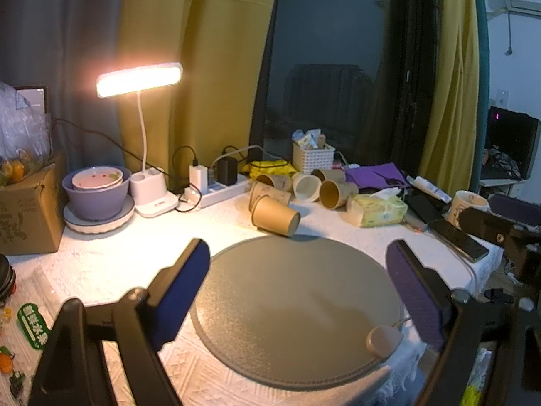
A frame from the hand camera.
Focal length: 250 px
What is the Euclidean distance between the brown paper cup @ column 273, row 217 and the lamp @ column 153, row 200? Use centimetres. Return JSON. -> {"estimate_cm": 29.0}
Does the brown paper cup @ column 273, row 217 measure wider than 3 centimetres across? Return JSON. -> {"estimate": true}
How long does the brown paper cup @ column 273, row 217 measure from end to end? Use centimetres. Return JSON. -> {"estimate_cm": 9.4}
